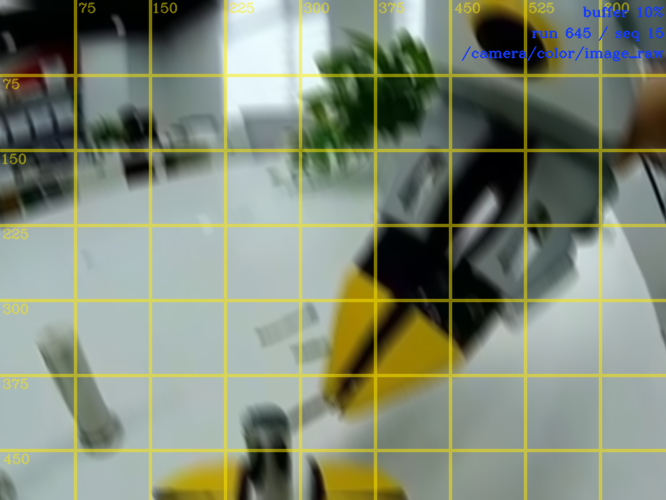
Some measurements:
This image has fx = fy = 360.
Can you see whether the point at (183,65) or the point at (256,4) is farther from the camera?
the point at (183,65)
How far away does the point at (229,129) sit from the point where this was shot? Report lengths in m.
roughly 3.88 metres
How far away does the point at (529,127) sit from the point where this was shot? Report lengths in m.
roughly 0.11 metres
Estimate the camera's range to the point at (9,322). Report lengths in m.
roughly 0.23 metres
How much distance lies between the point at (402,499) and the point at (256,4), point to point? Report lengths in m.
roughly 4.47 metres
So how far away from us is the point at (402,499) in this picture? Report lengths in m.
roughly 0.07 metres
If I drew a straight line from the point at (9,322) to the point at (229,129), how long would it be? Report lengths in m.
roughly 4.03 metres
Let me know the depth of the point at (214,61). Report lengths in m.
roughly 4.09 metres
